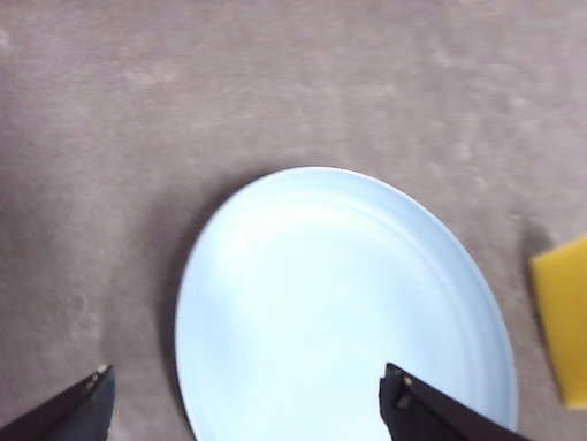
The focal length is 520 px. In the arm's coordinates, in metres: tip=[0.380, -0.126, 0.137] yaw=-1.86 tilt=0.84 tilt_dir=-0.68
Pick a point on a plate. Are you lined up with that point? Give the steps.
Plate: pixel (336, 350)
Spot straight below the gripper: (143, 436)
Error right in the picture ≈ 0.105 m
Error up in the picture ≈ 0.050 m
Picture right, in the arm's axes = (cos(yaw), sin(yaw)) = (cos(-1.86), sin(-1.86)) = (-0.285, -0.958)
Picture up, in the arm's axes = (-sin(yaw), cos(yaw)) = (0.958, -0.285)
Move = error right × picture right + error up × picture up = 0.105 × (-0.285, -0.958) + 0.050 × (0.958, -0.285) = (0.018, -0.115) m
Target = tip + move = (0.380, -0.126) + (0.018, -0.115) = (0.398, -0.241) m
Length of the move = √(0.018² + (-0.115)²) = 0.116 m
Lined up (within 0.02 m)? 0.116 ≥ 0.02, so no
